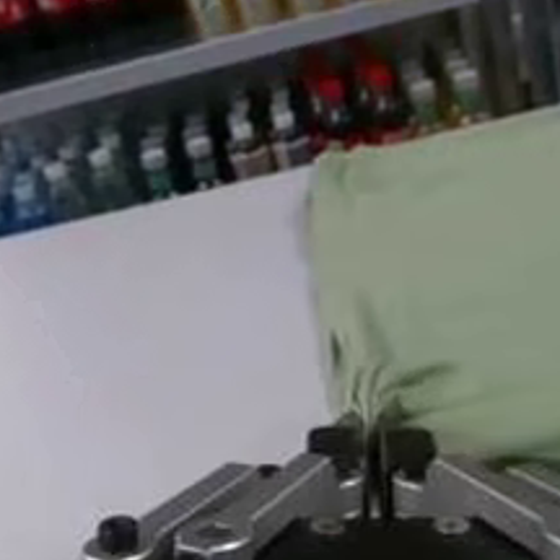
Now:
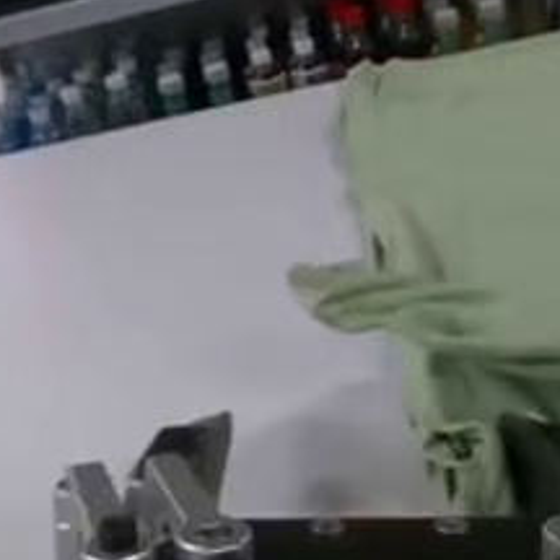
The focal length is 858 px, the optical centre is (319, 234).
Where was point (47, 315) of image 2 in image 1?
[19, 408]
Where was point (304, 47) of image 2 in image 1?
[284, 121]
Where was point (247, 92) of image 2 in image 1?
[229, 166]
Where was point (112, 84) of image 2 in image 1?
[97, 160]
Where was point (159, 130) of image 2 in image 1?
[133, 218]
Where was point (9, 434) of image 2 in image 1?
out of view
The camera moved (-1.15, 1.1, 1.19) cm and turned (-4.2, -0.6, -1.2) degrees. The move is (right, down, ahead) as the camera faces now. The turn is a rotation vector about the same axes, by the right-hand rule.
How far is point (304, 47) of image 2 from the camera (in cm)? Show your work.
Match in image 1: (284, 121)
Lens distortion: small
With the camera's turn undone = (284, 121) rotated by (4.2, 0.6, 1.2) degrees = (296, 56)
Disparity in y = 56 - 47 = 9 px, too small to triangulate
Depth ≈ 130.3 cm
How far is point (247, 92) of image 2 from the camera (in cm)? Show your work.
Match in image 1: (229, 166)
Lens distortion: small
With the camera's turn undone = (229, 166) rotated by (4.2, 0.6, 1.2) degrees = (239, 101)
Disparity in y = 101 - 92 = 9 px, too small to triangulate
Depth ≈ 134.1 cm
